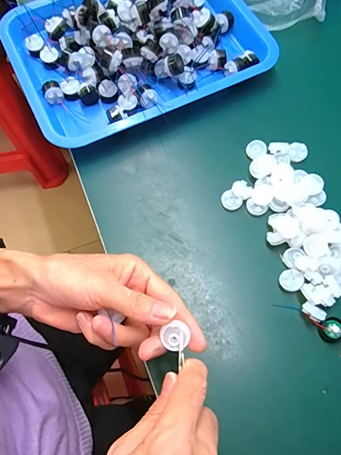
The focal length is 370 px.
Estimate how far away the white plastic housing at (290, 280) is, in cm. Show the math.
Edges: (278, 280), (304, 280)
Physical span ≈ 2.5 cm
Span in the image = 304 − 278 = 26 px
Distance = focal length × physical span / span in the image = 370 × 2.5 / 26 = 35.6 cm
